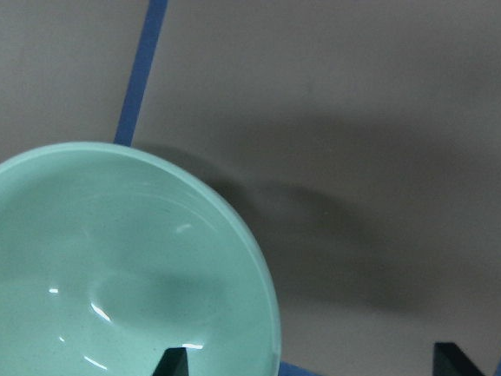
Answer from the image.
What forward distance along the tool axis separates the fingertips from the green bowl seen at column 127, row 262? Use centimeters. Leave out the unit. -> 5.6
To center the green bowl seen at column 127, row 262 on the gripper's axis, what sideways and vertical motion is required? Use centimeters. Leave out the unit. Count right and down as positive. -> (-9.2, -2.3)
